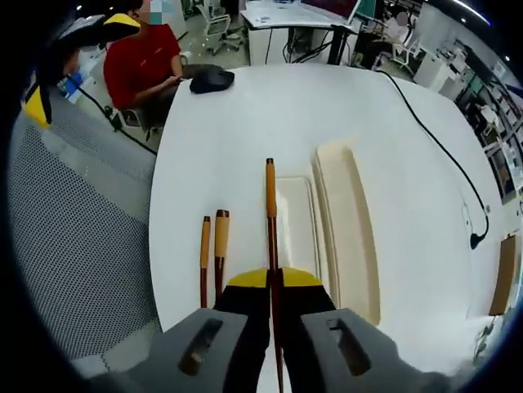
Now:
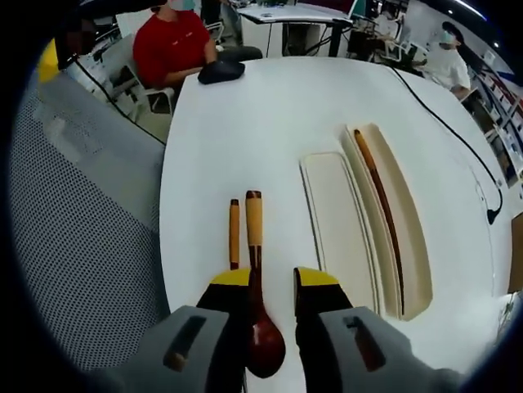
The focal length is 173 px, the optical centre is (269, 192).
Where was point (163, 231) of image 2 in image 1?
[152, 235]
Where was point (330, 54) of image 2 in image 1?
[330, 59]
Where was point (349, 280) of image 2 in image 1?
hidden
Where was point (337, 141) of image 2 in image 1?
[310, 163]
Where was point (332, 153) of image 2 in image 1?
[300, 177]
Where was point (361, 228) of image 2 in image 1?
[315, 251]
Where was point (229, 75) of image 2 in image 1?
[217, 86]
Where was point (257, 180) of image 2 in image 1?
[228, 199]
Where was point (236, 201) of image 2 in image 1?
[208, 218]
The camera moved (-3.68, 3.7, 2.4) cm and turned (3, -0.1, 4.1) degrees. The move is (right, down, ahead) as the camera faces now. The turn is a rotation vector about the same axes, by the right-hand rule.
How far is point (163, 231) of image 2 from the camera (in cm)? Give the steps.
In image 1: (152, 235)
Lens distortion: too large to triangulate
Depth by eye ≈ 16.4 cm
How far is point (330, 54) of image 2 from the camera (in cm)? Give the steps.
In image 1: (330, 59)
Lens distortion: too large to triangulate
Depth by eye ≈ 47.8 cm
